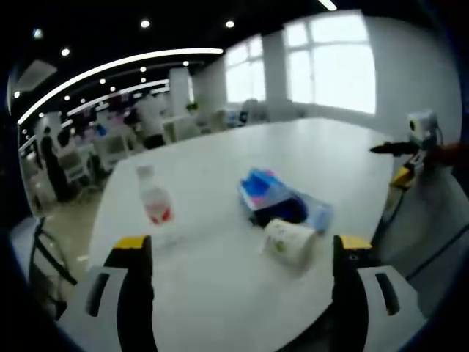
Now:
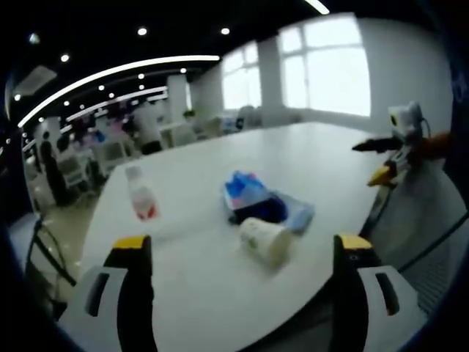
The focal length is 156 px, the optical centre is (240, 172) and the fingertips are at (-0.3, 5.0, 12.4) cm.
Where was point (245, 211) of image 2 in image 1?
[266, 211]
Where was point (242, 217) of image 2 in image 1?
[265, 218]
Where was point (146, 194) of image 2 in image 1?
[160, 195]
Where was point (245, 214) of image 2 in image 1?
[266, 214]
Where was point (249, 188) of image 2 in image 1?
[271, 187]
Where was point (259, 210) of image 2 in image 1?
[281, 210]
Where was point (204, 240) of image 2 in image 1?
[225, 243]
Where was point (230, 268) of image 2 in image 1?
[255, 271]
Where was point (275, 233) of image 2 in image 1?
[305, 236]
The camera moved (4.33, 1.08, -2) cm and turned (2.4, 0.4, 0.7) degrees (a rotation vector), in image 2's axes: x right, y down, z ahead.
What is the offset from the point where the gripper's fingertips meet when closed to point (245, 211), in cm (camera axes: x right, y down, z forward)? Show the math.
Match in image 1: (266, 211)
Lens distortion: small
With the camera's turn undone = (266, 211) rotated by (-2.4, -0.4, -0.7) degrees = (266, 218)
Disparity in x = 266 − 245 = 21 px
Pixels from centre = 266 − 240 = 26 px
Depth = (focal length × move right − pixels from centre × move ahead) / disparity = (156 × 4.33 − 26 × (-2)) / 21 = (675.48 − (-52)) / 21 = 727.48 / 21 = 34.6 cm
Right of the camera ≈ 0.9 cm
Down from the camera ≈ 8.9 cm
From the fingertips = (right, down, depth) − fingertips = (0.9, 8.9, 34.6) − (-0.3, 5.0, 12.4) = (1.2, 3.9, 22.2) cm
Between the fingers? no
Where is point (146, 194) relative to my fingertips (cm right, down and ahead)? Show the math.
Match in image 1: (160, 195)
Lens distortion: too large to triangulate
Estimated depth ≈ 26.8 cm
Right of the camera ≈ -18.9 cm
Down from the camera ≈ 4.5 cm
From the fingertips = (right, down, depth) − fingertips = (-18.9, 4.5, 26.8) − (-0.3, 5.0, 12.4) = (-18.6, -0.5, 14.4) cm
Between the fingers? no
